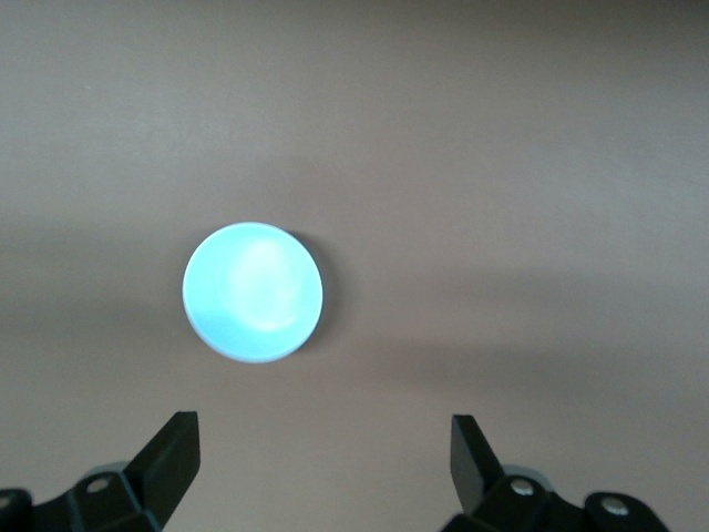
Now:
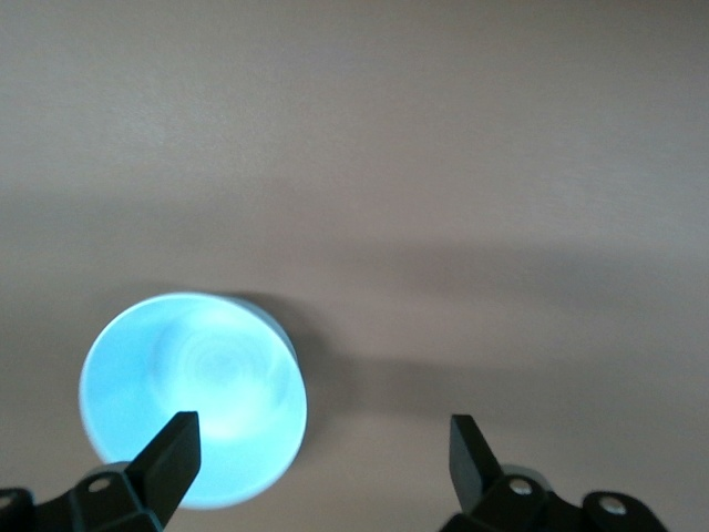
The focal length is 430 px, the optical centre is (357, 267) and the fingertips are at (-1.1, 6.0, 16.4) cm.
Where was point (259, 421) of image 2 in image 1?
[289, 316]
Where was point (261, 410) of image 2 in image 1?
[291, 309]
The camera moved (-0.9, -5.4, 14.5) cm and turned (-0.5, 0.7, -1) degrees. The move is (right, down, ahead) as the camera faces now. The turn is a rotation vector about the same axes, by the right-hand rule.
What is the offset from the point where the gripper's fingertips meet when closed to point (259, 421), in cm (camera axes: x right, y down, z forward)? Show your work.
Match in image 1: (289, 316)
Lens distortion: small
Corrected for the turn = (289, 316) rotated by (0.5, -0.7, 1) degrees = (283, 311)
Shift in y = 311 - 421 = -110 px
Pixels from centre = 311 - 267 = 44 px
Depth = (focal length * move down - pixels from centre * move ahead) / shift = (430 * (-5.4) - 44 * 14.5) / (-110) = (-2322 - 638) / (-110) = -2960 / (-110) = 26.9 cm
Right of the camera = (x - centre x) * depth / focal length = (259 - 357) * 26.9 / 430 = -6.1 cm
Down from the camera = (y - centre y) * depth / focal length = (421 - 267) * 26.9 / 430 = 9.6 cm
Offset = (right, down, depth) - fingertips = (-6.1, 9.6, 26.9) - (-1.1, 6.0, 16.4) = (-5.0, 3.6, 10.5) cm
Would closing now pinch that exact spot? no
